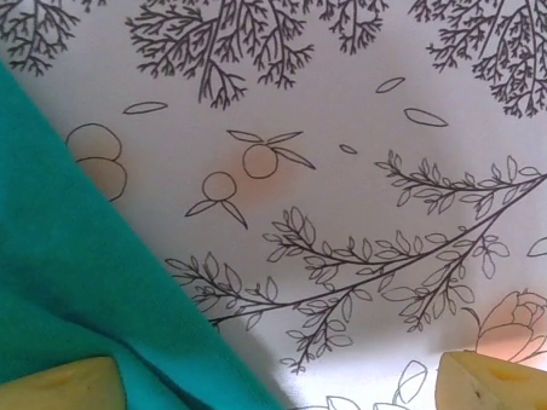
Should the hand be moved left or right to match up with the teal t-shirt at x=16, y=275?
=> Left
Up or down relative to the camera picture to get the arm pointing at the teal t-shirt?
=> Up
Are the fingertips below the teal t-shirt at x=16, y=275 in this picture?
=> Yes
